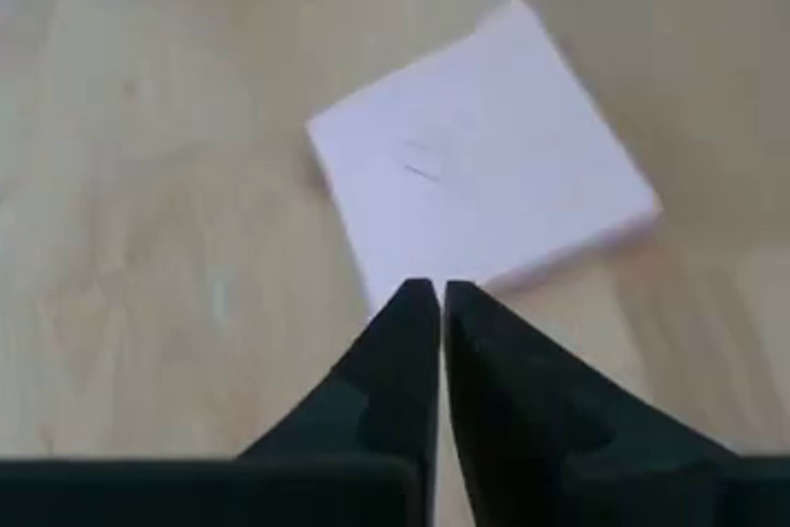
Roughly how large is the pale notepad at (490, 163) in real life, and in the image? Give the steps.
Real size ~ 7.4 cm
Edge pixels: (352, 245), (593, 104)
Size in the image = sqrt((593 - 352)**2 + (245 - 104)**2) = 279 px
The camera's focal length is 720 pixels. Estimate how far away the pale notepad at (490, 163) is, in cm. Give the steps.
Distance = focal length * real size / size in the image = 720 * 7.4 / 279 = 19.1 cm
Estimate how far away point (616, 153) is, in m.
0.18
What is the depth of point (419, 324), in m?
0.09
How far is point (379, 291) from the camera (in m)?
0.19
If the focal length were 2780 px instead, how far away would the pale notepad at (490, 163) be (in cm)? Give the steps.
Distance = focal length * real size / size in the image = 2780 * 7.4 / 279 = 73.7 cm
